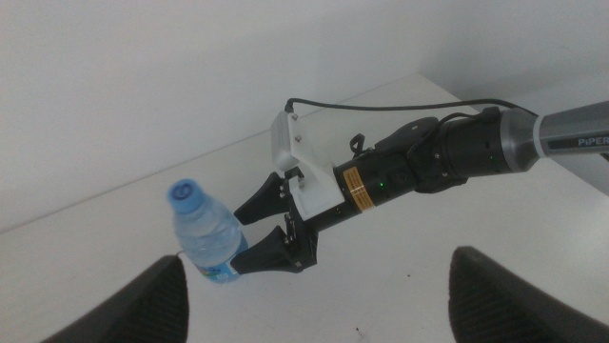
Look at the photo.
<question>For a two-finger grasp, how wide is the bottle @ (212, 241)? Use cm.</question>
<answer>6.7</answer>
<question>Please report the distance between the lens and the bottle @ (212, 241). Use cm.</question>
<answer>46.6</answer>
